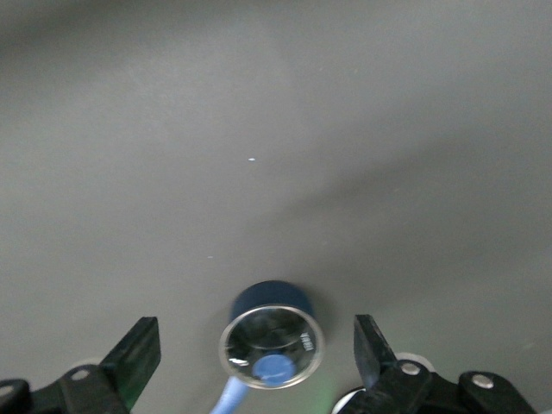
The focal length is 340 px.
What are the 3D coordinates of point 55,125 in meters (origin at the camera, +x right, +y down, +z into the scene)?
(-0.343, -0.131, 0.509)

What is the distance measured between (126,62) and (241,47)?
0.171 metres

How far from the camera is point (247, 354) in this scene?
58.0 centimetres

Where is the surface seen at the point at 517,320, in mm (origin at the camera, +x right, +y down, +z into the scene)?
(482, 222, 670)

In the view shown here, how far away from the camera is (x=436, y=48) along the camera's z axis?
0.499m

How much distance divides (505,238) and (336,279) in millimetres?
320

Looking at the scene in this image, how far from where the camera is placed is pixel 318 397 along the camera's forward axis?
2.334ft

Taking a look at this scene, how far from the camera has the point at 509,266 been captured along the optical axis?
0.628 meters

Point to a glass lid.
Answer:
(272, 346)

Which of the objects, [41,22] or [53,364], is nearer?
[41,22]

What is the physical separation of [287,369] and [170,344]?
0.261 m

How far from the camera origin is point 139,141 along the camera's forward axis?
1.714 ft

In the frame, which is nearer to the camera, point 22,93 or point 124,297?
point 22,93

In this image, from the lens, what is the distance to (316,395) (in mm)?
709

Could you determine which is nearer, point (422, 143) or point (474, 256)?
point (422, 143)

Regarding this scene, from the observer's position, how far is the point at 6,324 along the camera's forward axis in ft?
2.023

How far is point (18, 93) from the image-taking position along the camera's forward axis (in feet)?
1.613

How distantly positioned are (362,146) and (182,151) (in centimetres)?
29.0
